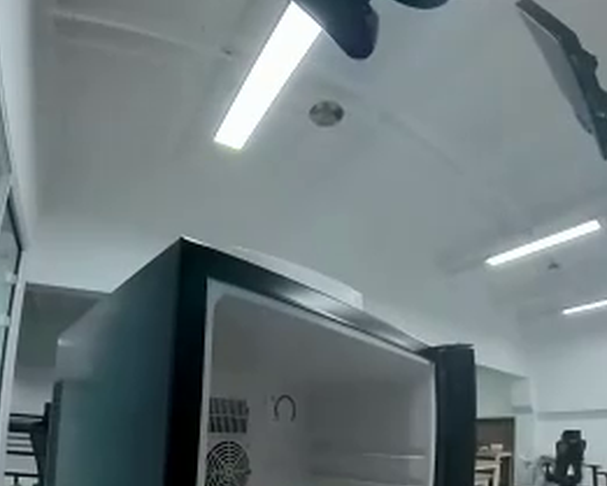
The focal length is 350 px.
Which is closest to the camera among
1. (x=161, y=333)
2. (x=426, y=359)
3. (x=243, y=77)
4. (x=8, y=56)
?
(x=161, y=333)

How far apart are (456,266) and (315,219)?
7.746 ft

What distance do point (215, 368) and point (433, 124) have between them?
11.199 feet

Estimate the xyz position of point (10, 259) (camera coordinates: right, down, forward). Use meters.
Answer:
(-2.080, -0.034, 2.033)

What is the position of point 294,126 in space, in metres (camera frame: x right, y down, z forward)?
(-0.050, -1.005, 3.264)

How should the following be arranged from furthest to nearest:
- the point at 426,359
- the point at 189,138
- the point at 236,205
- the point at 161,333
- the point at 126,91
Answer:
the point at 236,205 → the point at 189,138 → the point at 126,91 → the point at 426,359 → the point at 161,333

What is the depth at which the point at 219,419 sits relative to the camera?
418 mm

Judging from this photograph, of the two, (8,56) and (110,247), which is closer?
(8,56)

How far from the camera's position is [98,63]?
2.358m

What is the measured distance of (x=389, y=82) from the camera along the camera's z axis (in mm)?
2993

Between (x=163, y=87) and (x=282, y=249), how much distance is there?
2.017 m

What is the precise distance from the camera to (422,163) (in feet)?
12.359

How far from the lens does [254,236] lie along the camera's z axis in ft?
12.878

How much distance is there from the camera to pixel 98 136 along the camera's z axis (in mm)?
2867

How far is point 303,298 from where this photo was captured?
288mm

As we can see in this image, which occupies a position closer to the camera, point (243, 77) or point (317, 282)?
point (317, 282)

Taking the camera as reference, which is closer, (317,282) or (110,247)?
(317,282)

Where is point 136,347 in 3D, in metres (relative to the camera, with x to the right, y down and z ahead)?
(-0.110, 0.067, 0.211)

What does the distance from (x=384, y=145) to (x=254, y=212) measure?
1.444m

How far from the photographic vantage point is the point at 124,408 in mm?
198

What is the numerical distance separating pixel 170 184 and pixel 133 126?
0.738 meters

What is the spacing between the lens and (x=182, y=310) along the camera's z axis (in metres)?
0.196

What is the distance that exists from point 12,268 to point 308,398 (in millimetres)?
2669
